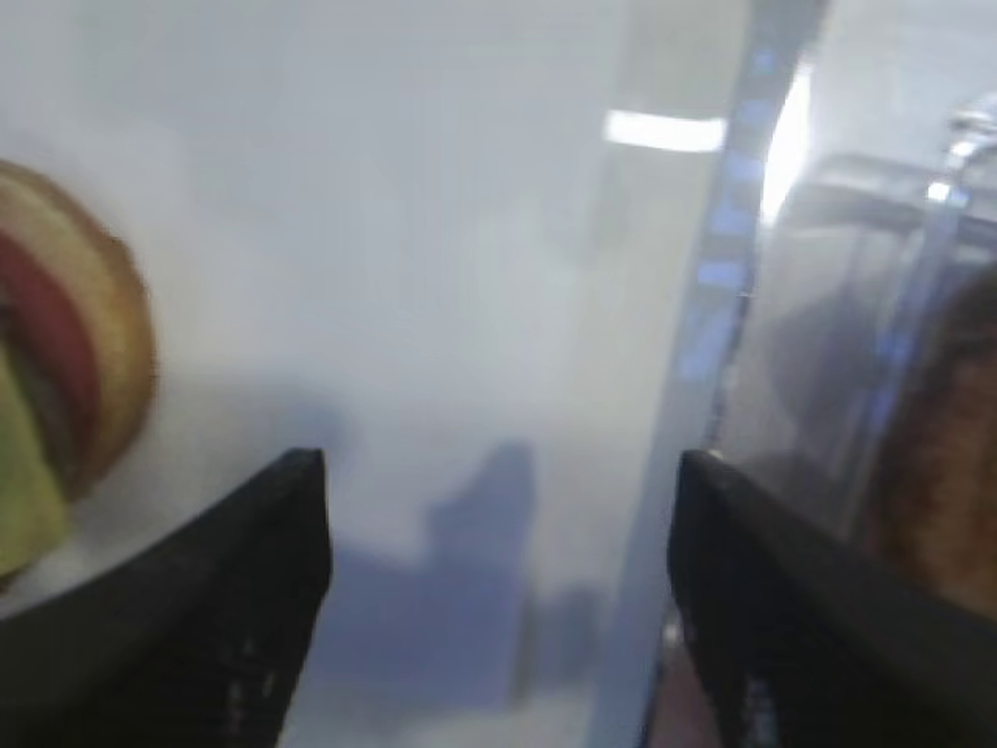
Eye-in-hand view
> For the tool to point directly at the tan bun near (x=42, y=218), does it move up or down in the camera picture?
up
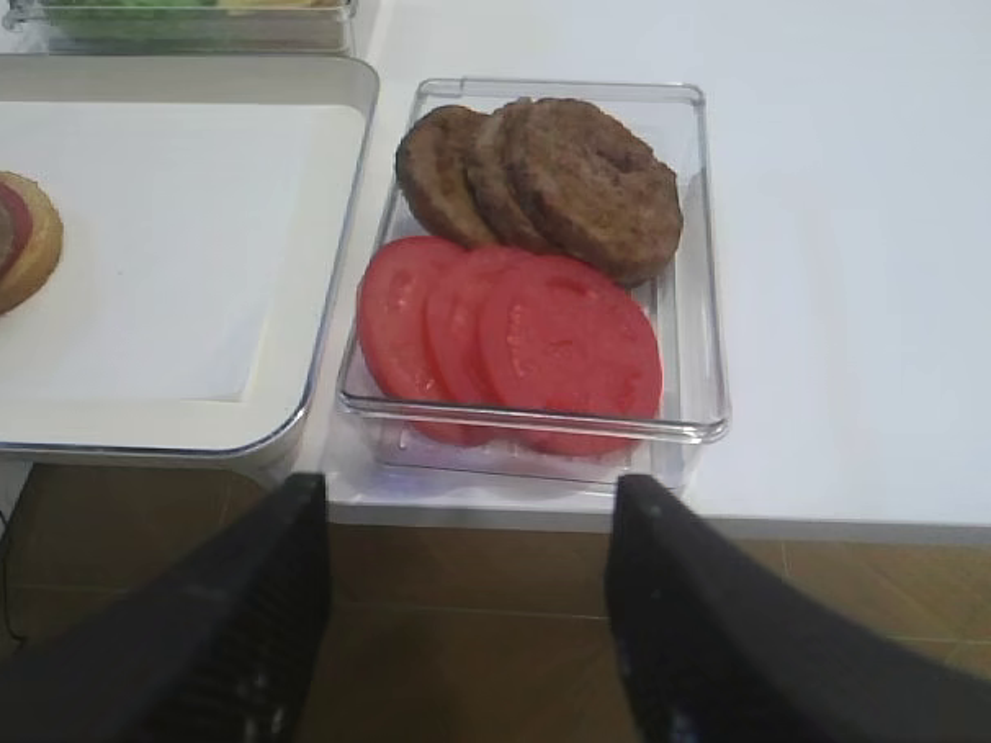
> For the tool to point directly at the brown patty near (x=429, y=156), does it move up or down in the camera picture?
up
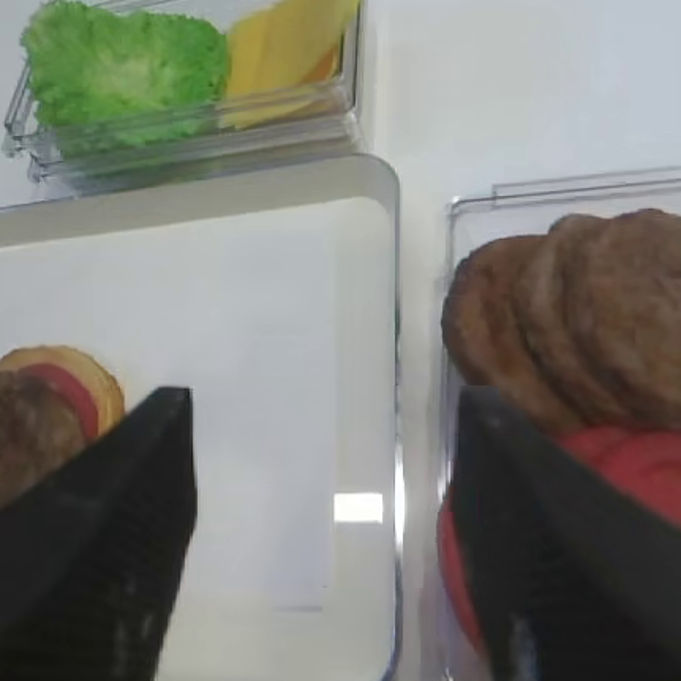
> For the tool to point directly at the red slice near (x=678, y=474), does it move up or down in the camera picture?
down
